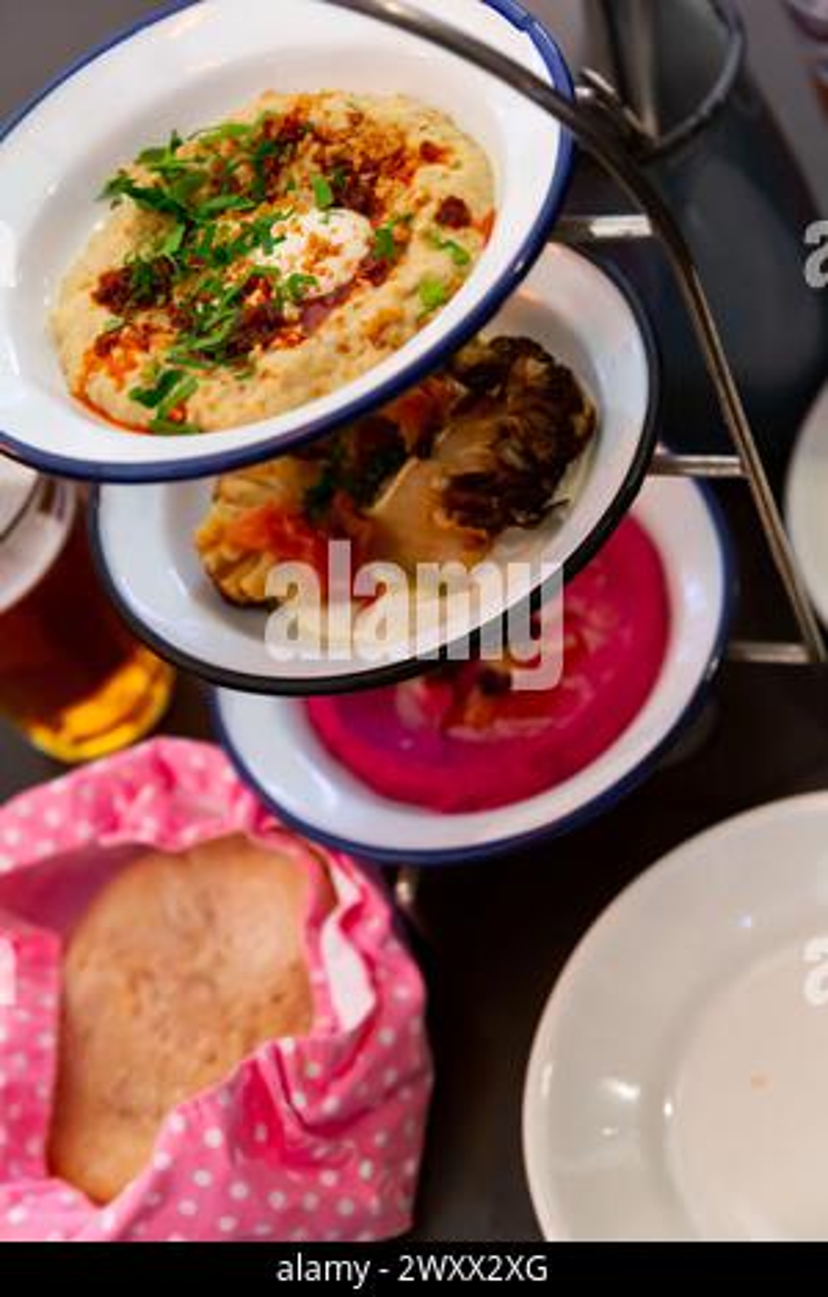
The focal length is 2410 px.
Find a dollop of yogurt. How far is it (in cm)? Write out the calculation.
Pixel: (321, 246)
Edge pixels: (255, 260), (371, 238)
Span in pixels = √((371 − 255)² + (260 − 238)²) = 118 px
Actual span ≈ 3.6 cm
Distance from the camera = focal length × actual span ÷ span in pixels = 2410 × 3.6 ÷ 118 = 73.5 cm
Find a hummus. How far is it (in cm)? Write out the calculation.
Pixel: (269, 258)
Edge pixels: (64, 373), (478, 147)
Span in pixels = √((478 − 64)² + (373 − 147)²) = 472 px
Actual span ≈ 14.5 cm
Distance from the camera = focal length × actual span ÷ span in pixels = 2410 × 14.5 ÷ 472 = 74.0 cm
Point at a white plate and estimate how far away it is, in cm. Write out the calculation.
Pixel: (564, 542)
Edge pixels: (144, 636), (652, 371)
Span in pixels = √((652 − 144)² + (636 − 371)²) = 573 px
Actual span ≈ 19.4 cm
Distance from the camera = focal length × actual span ÷ span in pixels = 2410 × 19.4 ÷ 573 = 81.6 cm
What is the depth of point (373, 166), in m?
0.754
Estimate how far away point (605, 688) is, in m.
0.911
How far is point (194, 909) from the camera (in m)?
0.937
